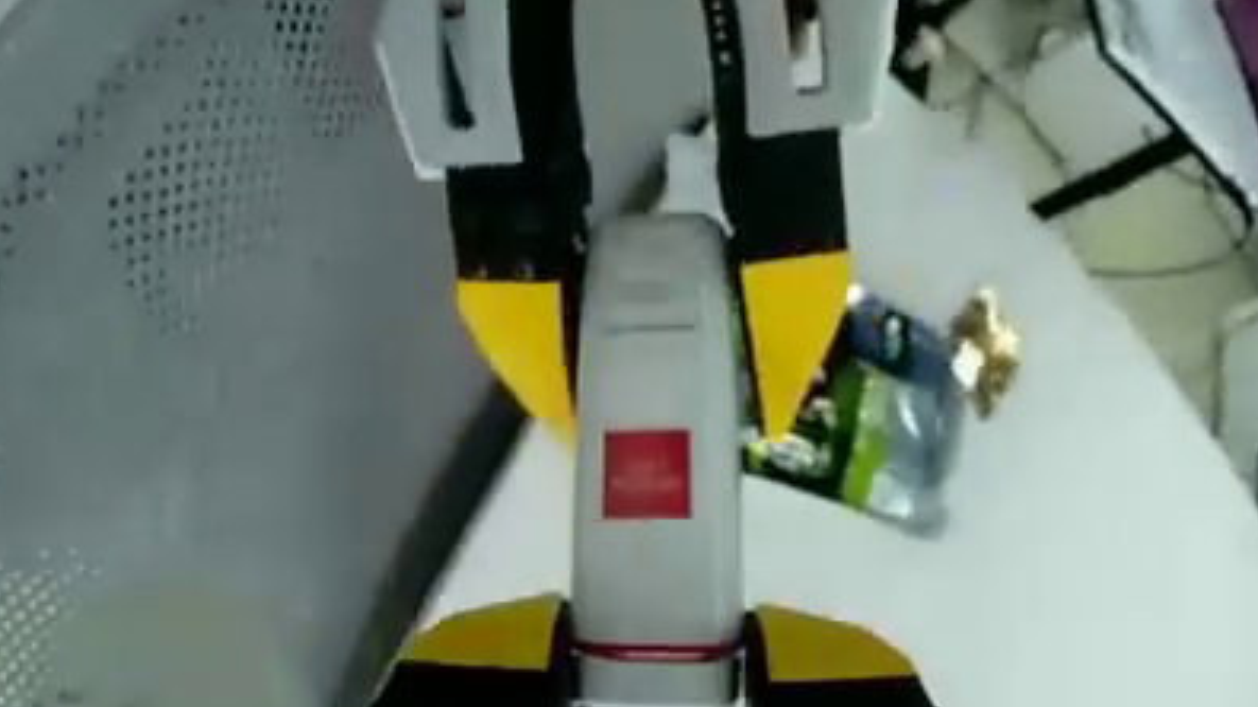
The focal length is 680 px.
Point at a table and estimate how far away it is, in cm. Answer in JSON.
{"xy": [1097, 613], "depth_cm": 37.4}
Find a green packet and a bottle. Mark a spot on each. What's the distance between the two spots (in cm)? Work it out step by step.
Green packet: pixel (874, 425), depth ~ 32.3 cm
Bottle: pixel (654, 457), depth ~ 11.1 cm
Offset in the image plane ~ 11.5 cm
Depth offset = 32.3 - 11.1 = 21.2 cm
Straight-line distance = sqrt(offset in the image plane**2 + depth offset**2) = sqrt(11.5**2 + 21.2**2) = 24.1 cm
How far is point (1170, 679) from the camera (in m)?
0.407
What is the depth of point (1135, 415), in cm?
45.1
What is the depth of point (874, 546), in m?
0.306
